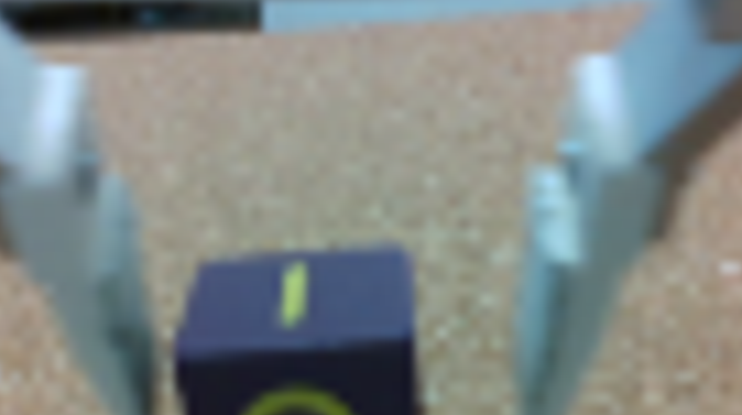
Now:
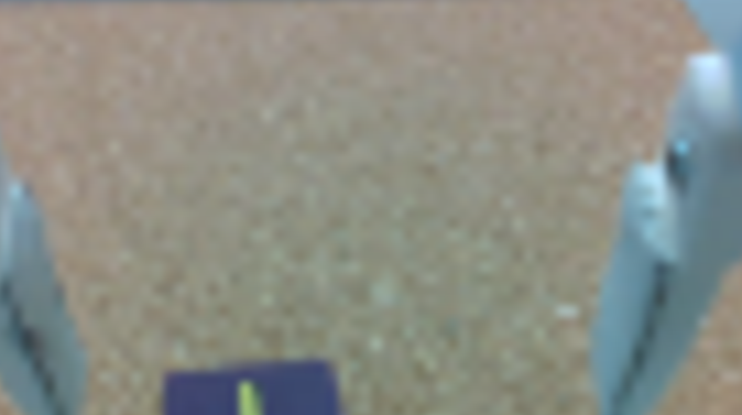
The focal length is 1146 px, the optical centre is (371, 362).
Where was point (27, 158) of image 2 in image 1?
[138, 160]
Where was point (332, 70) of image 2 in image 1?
[474, 83]
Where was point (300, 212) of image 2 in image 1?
[418, 191]
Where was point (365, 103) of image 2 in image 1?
[506, 105]
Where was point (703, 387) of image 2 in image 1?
out of view
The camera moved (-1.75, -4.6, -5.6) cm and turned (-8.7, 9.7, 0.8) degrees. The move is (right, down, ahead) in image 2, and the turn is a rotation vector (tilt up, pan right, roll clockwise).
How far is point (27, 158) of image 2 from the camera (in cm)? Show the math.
Same point in image 1: (138, 160)
Lens distortion: small
Corrected for the turn = (138, 160) rotated by (8.7, -9.7, -0.8) degrees = (-92, -37)
Disparity in y = -37 − 158 = -195 px
Pixels from centre = -37 − 362 = -399 px
Depth = (focal length × move down − pixels from centre × move ahead) / disparity = (1146 × (-4.6) − (-399) × (-5.6)) / (-195) = (-5271.6 − 2234.4) / (-195) = -7506 / (-195) = 38.5 cm
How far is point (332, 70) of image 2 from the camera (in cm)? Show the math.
Same point in image 1: (474, 83)
Lens distortion: small
Corrected for the turn = (474, 83) rotated by (8.7, -9.7, -0.8) degrees = (274, -110)
Disparity in y = -110 − 70 = -180 px
Pixels from centre = -110 − 362 = -472 px
Depth = (focal length × move down − pixels from centre × move ahead) / disparity = (1146 × (-4.6) − (-472) × (-5.6)) / (-180) = (-5271.6 − 2643.2) / (-180) = -7914.8 / (-180) = 44.0 cm
